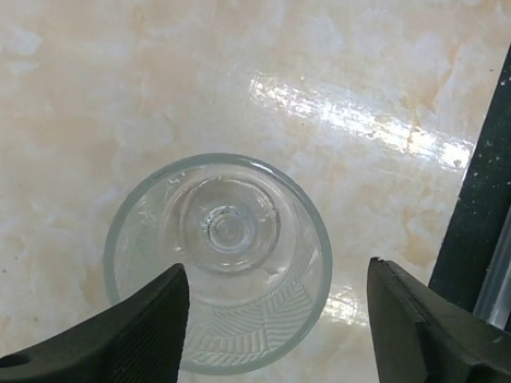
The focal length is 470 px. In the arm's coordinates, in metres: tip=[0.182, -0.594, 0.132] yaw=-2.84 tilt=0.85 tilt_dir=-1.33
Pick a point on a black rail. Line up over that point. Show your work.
Black rail: pixel (490, 168)
Going straight down, the gripper lands at: (269, 244)
Gap right in the picture ≈ 0.129 m
Gap up in the picture ≈ 0.044 m
Picture right, in the arm's axes = (cos(yaw), sin(yaw)) = (cos(-2.84), sin(-2.84)) = (-0.955, -0.297)
Picture up, in the arm's axes = (-sin(yaw), cos(yaw)) = (0.297, -0.955)
Move = gap right * picture right + gap up * picture up = 0.129 * (-0.955, -0.297) + 0.044 * (0.297, -0.955) = (-0.110, -0.080) m
Goal = tip + move = (0.182, -0.594) + (-0.110, -0.080) = (0.072, -0.674) m
Length of the move = sqrt((-0.110)^2 + (-0.080)^2) = 0.136 m
Lined up before the move (within 0.02 m)? 0.136 >= 0.02, so no
